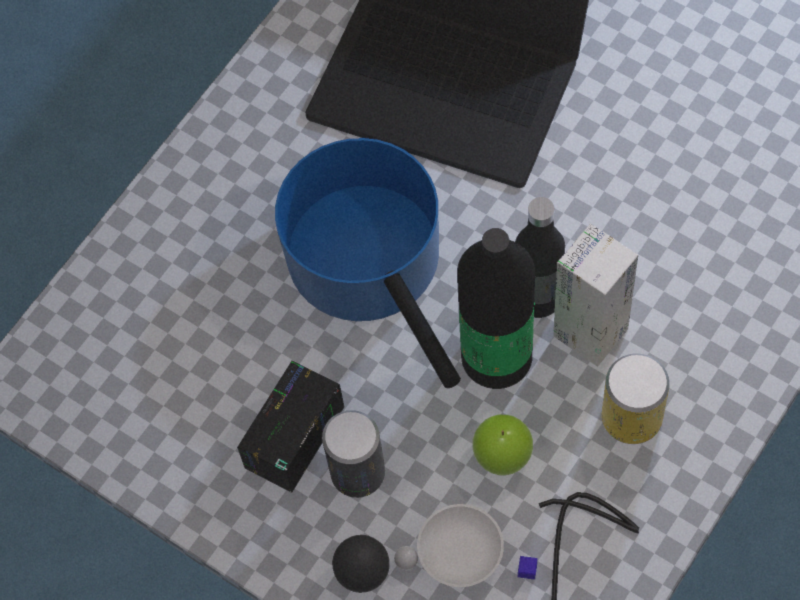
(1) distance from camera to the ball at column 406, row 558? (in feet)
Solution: 7.3 ft
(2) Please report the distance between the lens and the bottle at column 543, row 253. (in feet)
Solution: 7.3 ft
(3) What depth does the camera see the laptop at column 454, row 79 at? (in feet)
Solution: 8.2 ft
